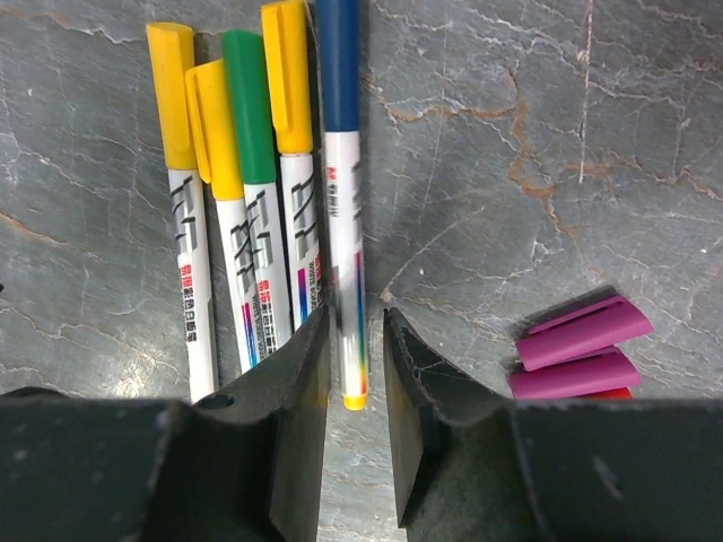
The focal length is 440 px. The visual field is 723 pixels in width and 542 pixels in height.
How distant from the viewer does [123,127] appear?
14.3 centimetres

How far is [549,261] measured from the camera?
146 mm

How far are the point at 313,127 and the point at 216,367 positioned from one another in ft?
0.31

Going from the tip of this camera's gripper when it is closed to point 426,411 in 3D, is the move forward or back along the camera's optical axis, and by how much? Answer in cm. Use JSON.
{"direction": "back", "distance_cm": 8.3}

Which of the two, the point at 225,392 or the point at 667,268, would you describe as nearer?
the point at 225,392

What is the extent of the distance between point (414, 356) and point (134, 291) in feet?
0.39

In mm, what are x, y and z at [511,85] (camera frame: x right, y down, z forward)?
(44, -55, 128)

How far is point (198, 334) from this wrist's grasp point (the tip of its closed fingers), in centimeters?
5.7

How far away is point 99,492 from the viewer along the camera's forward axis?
1.20 inches

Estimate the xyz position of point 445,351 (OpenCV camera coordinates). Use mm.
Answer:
(31, 29, 162)

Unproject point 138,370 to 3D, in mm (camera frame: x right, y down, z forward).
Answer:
(-91, 40, 179)

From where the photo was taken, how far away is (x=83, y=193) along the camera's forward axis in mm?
153

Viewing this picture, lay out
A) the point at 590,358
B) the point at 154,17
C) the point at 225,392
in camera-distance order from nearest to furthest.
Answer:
1. the point at 225,392
2. the point at 154,17
3. the point at 590,358

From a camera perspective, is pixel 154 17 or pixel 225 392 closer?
pixel 225 392

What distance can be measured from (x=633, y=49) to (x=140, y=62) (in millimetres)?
145

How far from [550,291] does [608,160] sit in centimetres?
4.5

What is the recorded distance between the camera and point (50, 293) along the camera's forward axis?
169 millimetres

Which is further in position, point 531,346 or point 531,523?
point 531,346

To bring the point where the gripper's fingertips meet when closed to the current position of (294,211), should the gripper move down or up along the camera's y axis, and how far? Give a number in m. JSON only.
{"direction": "up", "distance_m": 0.036}

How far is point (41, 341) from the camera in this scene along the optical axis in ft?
0.58

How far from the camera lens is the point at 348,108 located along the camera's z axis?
126 mm

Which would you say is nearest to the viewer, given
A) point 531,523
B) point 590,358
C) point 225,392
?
point 531,523

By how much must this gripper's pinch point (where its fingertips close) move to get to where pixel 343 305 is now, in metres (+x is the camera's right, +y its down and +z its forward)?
(-0.004, -0.006, 0.000)

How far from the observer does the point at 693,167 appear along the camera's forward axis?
0.13m

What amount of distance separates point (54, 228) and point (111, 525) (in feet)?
0.54

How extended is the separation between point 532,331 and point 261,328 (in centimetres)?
9.4

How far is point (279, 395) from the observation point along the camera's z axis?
0.08 meters
